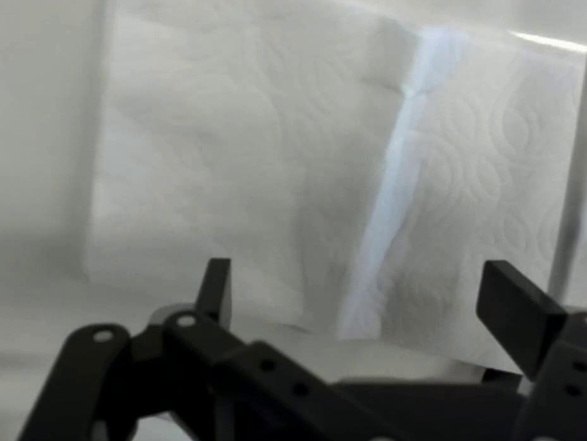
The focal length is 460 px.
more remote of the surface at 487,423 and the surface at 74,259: The surface at 74,259
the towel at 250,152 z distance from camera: 8.7 in
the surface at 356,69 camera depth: 8.0 in
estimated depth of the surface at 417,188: 9.4 in
